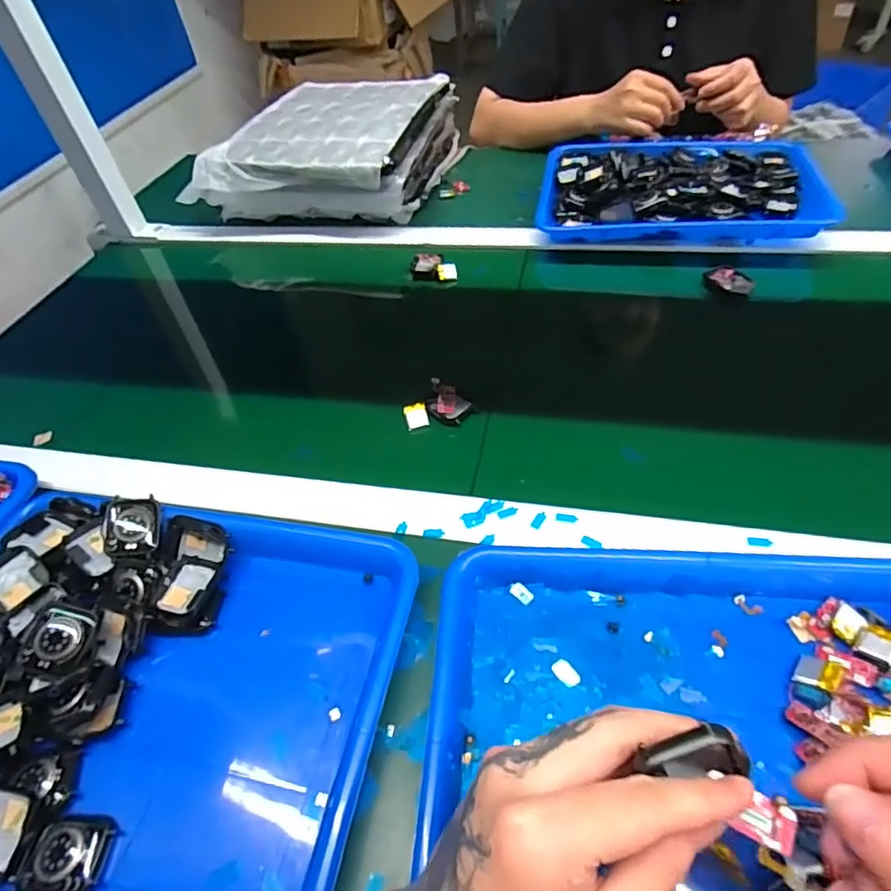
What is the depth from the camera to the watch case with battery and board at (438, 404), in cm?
51.3
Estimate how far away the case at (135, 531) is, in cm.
41.4
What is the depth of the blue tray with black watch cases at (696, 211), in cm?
71.1
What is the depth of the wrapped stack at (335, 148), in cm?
83.5
